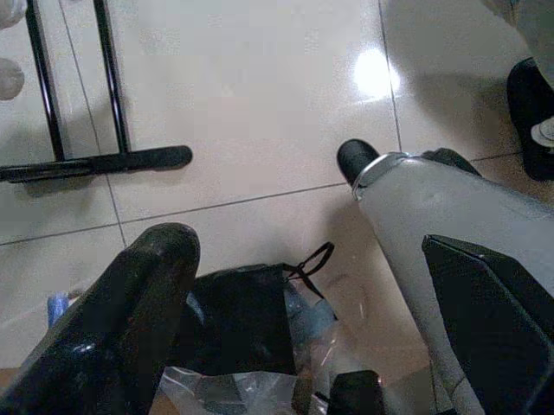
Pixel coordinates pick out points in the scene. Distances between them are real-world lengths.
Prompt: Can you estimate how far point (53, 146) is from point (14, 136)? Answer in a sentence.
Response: Measured point to point, point (14, 136) and point (53, 146) are 108 millimeters apart.

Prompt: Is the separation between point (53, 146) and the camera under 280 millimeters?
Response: No

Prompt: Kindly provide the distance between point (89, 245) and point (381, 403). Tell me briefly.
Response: The straight-line distance between point (89, 245) and point (381, 403) is 674 millimeters.

